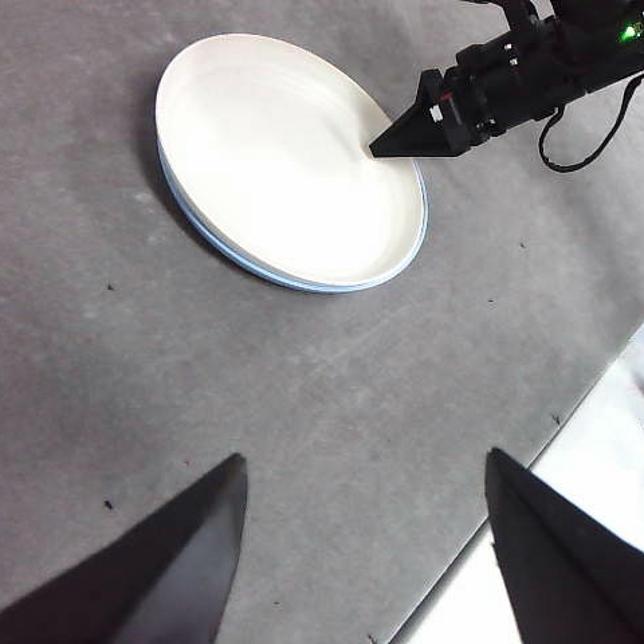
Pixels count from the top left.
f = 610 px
Query: Lateral shift needed to align the end effector with the white plate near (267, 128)? Report lengths in cm.
Result: left 7.7
Query: The white plate: still ahead of the fingertips after they advance 60 cm in the direction they face? Reply YES or NO.
Result: NO
Query: What vertical correction in the tool frame aligns the tool tip with the white plate? Report lengths in cm.
Result: up 4.7
